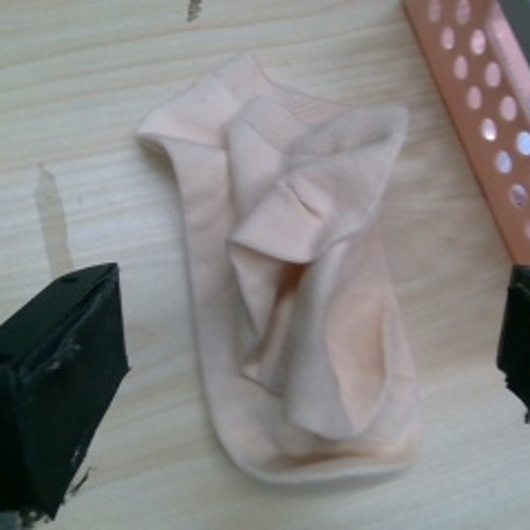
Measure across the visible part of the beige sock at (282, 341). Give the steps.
True size ≈ 16.9 cm
Edges: (270, 83), (290, 482)
Size in pixels = sqrt((290 - 270)^2 + (482 - 83)^2) = 400 px
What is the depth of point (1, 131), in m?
0.203
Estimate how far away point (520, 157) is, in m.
0.180
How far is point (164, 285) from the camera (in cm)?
19.2
